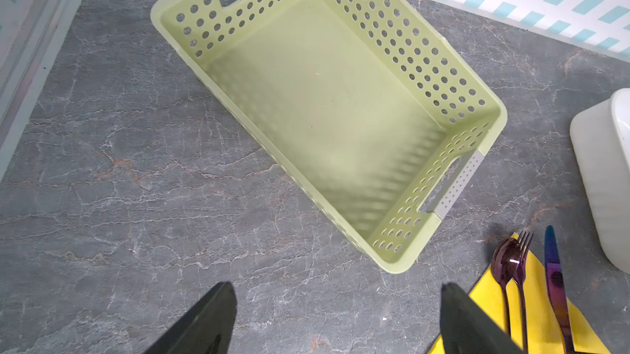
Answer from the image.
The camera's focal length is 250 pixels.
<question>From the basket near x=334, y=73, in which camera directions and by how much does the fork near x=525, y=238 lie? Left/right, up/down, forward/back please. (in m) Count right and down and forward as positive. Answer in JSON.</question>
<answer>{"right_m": 0.240, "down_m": 0.196, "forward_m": -0.006}</answer>
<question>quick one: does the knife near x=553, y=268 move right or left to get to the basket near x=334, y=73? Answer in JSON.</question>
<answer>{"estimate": "left"}</answer>
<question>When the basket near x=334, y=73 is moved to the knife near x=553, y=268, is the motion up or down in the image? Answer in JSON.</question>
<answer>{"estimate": "down"}</answer>
